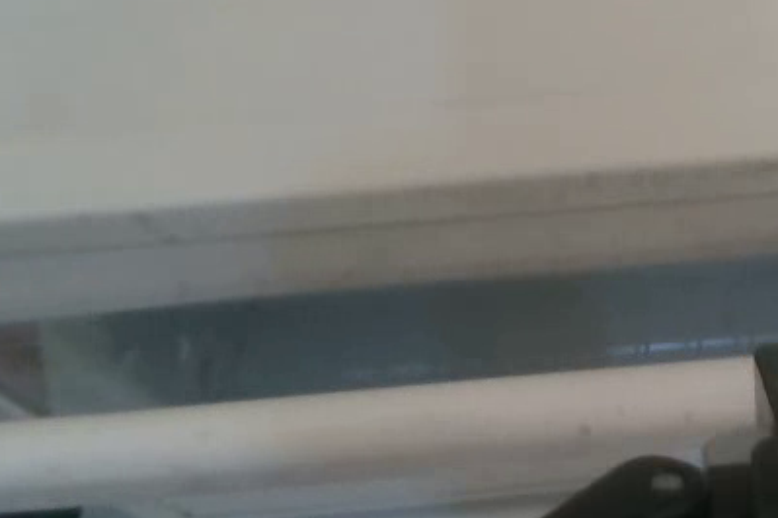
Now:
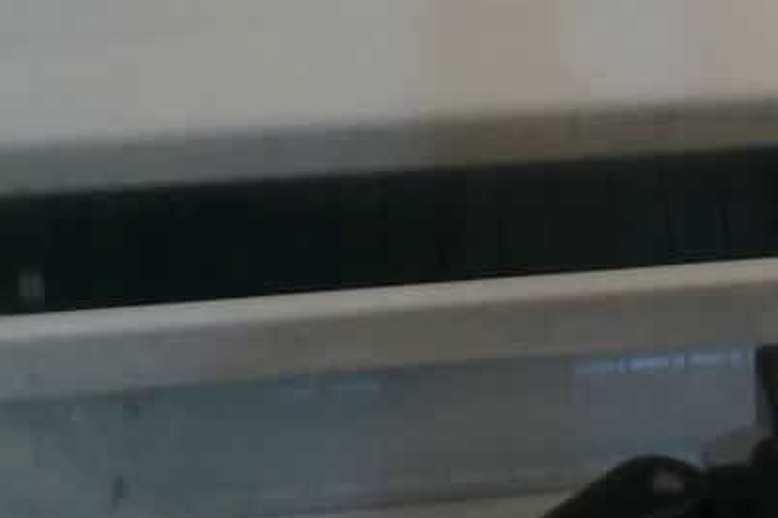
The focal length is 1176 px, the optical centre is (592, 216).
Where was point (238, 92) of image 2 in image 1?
[334, 174]
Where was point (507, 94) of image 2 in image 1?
[538, 172]
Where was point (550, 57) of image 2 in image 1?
[571, 142]
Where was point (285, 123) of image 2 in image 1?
[370, 198]
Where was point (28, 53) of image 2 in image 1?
[174, 145]
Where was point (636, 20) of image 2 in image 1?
[637, 110]
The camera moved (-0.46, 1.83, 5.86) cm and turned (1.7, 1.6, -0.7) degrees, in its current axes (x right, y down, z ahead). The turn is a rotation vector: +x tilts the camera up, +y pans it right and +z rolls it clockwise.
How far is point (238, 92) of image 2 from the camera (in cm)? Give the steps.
In image 1: (334, 174)
Lens distortion: small
Without the rotation = (334, 174) rotated by (-1.7, -1.6, 0.7) degrees = (300, 205)
Parallax in y = 205 - 92 = 113 px
Pixels from centre = 205 - 216 = -11 px
Depth = (focal length * move down - pixels from centre * move ahead) / parallax = (1176 * 1.83 - (-11) * 5.86) / 113 = (2152.08 - (-64.46)) / 113 = 2216.54 / 113 = 19.6 cm
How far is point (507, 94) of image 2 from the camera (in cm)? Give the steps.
In image 1: (538, 172)
Lens distortion: small
Without the rotation = (538, 172) rotated by (-1.7, -1.6, 0.7) degrees = (505, 206)
Parallax in y = 206 - 94 = 112 px
Pixels from centre = 206 - 216 = -10 px
Depth = (focal length * move down - pixels from centre * move ahead) / parallax = (1176 * 1.83 - (-10) * 5.86) / 112 = (2152.08 - (-58.6)) / 112 = 2210.68 / 112 = 19.7 cm
